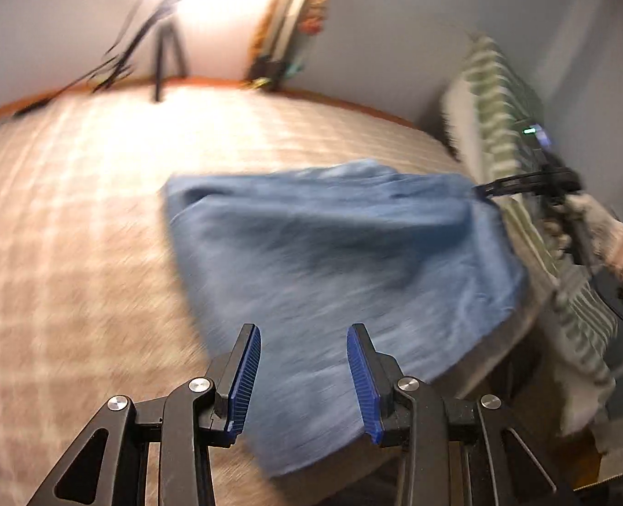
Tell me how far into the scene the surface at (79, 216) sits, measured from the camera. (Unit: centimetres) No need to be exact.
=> approx. 19 cm
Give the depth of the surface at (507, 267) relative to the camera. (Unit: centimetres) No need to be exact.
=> approx. 31 cm
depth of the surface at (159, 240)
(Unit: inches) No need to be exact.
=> approx. 8 in
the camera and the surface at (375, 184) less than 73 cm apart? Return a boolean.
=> true
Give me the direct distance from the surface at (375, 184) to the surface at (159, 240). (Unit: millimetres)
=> approx. 249 mm
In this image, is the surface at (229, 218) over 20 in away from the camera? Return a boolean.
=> false
